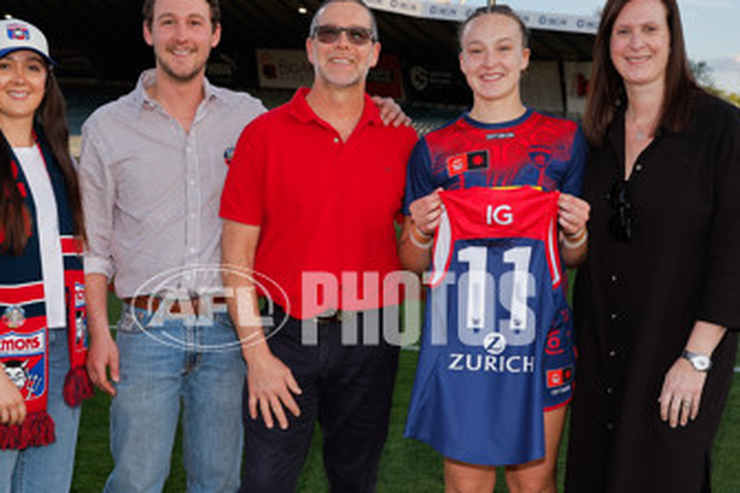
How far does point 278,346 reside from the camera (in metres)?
3.14

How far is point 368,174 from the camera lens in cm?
310

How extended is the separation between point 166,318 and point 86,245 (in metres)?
0.35

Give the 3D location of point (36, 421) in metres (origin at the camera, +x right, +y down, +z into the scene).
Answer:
(-0.99, 0.52, 3.00)

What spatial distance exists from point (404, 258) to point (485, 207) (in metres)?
0.34

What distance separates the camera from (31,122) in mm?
3184

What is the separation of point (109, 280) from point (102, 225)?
21 centimetres

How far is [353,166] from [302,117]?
206 millimetres

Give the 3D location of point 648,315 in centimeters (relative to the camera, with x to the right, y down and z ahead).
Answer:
(79, 20, 297)

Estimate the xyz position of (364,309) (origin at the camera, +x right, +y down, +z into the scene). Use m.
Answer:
(-0.02, 0.19, 3.12)

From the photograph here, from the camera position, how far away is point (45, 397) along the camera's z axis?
302cm

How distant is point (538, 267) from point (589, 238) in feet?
0.67

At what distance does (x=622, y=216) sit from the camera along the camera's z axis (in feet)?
9.71

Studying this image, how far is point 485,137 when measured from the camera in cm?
306

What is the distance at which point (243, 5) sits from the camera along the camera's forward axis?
43879 millimetres

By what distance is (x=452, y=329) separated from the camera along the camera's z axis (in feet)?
10.00

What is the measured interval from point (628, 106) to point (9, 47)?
5.98ft

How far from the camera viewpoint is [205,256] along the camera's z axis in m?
3.31
